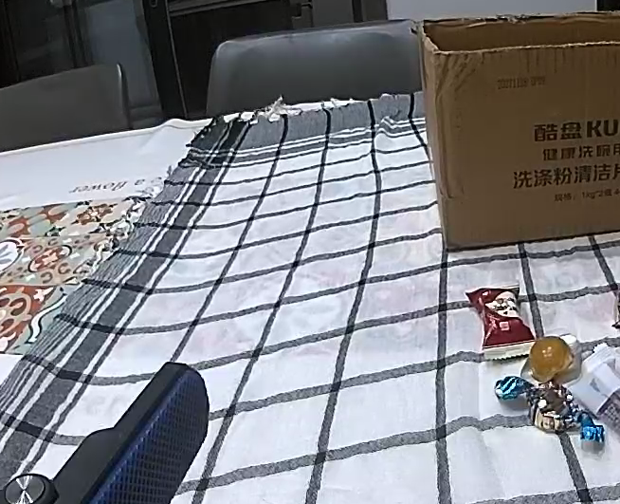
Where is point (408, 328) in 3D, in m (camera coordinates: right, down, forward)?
(0.056, 0.045, 0.332)

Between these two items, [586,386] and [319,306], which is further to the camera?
[319,306]

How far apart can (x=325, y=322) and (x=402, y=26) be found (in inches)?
23.98

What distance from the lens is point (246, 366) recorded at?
1.081ft

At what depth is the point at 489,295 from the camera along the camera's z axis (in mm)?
318

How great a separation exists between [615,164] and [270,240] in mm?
264

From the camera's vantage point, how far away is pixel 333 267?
1.346ft

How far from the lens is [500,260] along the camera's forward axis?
0.376 meters

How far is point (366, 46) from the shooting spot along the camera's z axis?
32.50 inches

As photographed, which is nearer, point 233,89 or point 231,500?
point 231,500

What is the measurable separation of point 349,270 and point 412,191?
0.131 meters

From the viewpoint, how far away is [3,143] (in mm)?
993

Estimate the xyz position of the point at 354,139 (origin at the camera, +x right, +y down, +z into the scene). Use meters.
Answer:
(0.049, -0.127, 0.652)

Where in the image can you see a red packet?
(499,317)

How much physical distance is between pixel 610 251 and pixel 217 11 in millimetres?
3334

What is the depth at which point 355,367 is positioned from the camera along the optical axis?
312 mm

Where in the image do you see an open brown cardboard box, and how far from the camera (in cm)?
[579, 127], 33.5 cm

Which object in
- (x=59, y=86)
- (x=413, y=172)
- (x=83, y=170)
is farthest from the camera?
(x=59, y=86)

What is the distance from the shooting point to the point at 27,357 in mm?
361
